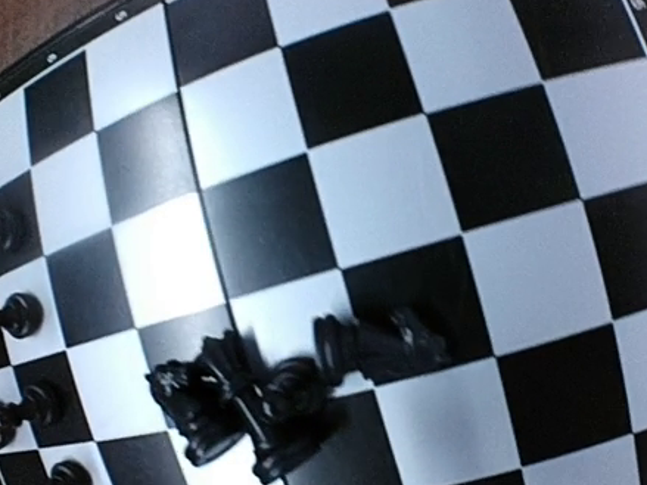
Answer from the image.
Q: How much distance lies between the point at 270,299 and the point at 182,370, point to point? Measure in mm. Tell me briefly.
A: ~31 mm
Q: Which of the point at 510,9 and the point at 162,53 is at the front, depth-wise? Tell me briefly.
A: the point at 510,9
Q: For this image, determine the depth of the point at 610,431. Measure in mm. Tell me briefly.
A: It's 107 mm away.
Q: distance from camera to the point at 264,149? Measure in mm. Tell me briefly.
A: 131 mm.
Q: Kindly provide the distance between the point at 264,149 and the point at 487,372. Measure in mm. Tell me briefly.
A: roughly 81 mm
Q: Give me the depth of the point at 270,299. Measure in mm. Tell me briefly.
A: Maybe 130 mm.
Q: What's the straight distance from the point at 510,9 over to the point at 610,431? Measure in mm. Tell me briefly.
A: I'd say 114 mm.
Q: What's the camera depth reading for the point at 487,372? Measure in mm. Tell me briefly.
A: It's 116 mm away.
